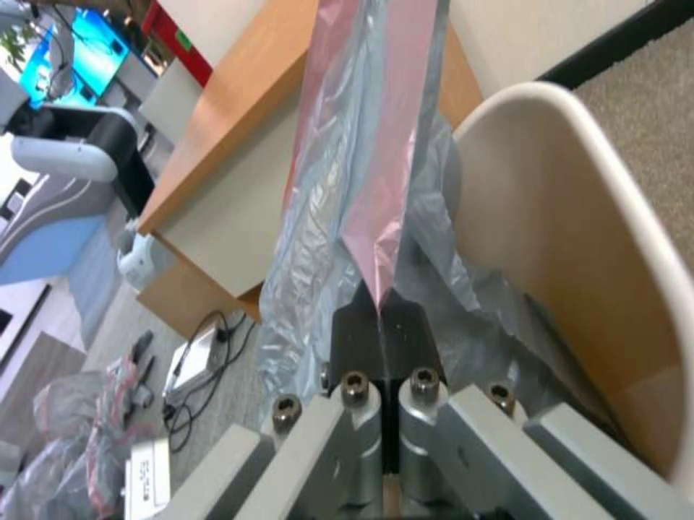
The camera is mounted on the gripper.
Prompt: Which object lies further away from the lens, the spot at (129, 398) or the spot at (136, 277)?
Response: the spot at (136, 277)

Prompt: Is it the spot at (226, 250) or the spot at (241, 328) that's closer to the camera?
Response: the spot at (226, 250)

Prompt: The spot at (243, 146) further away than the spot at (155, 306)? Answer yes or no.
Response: no

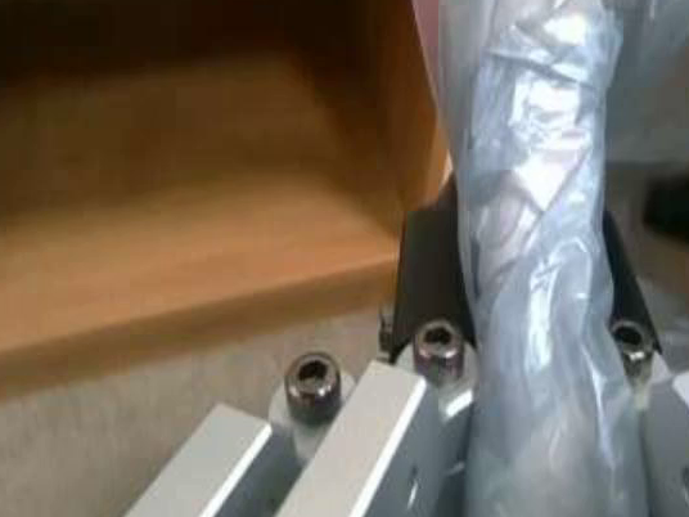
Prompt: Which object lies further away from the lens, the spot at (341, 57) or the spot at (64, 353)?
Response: the spot at (341, 57)

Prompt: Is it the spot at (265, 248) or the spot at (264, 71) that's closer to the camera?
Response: the spot at (265, 248)

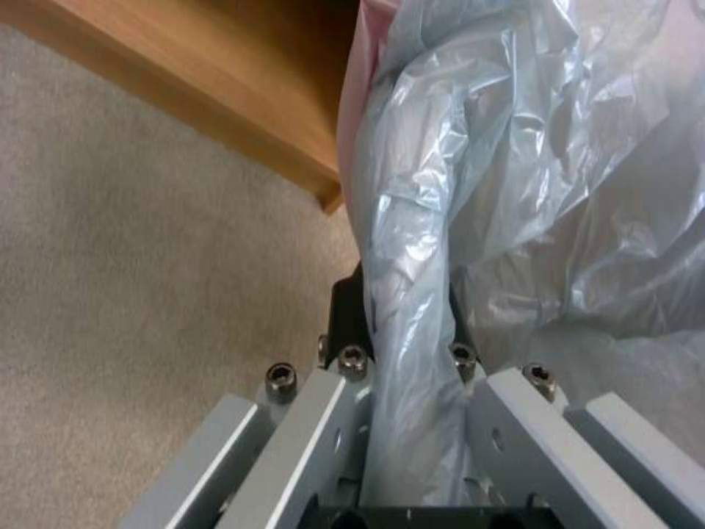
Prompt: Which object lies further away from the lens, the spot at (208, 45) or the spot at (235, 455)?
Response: the spot at (208, 45)

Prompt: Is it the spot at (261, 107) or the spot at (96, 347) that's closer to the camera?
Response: the spot at (96, 347)

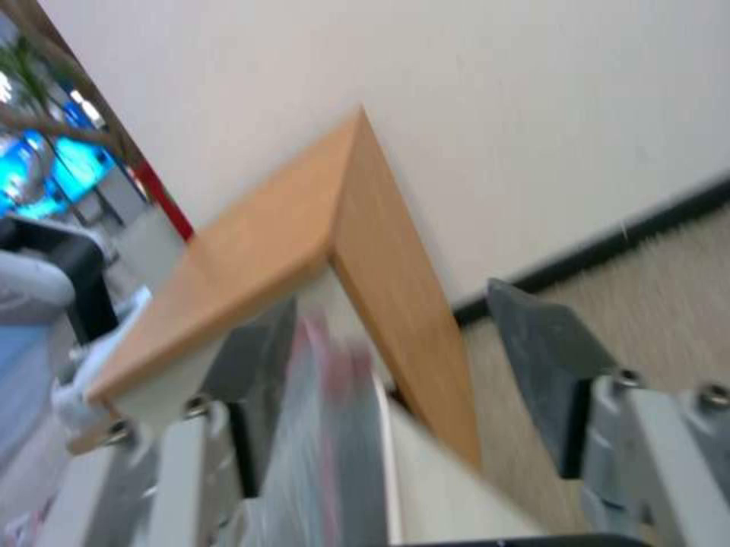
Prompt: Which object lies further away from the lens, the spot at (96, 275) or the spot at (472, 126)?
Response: the spot at (96, 275)

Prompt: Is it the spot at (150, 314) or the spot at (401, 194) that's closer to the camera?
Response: the spot at (150, 314)

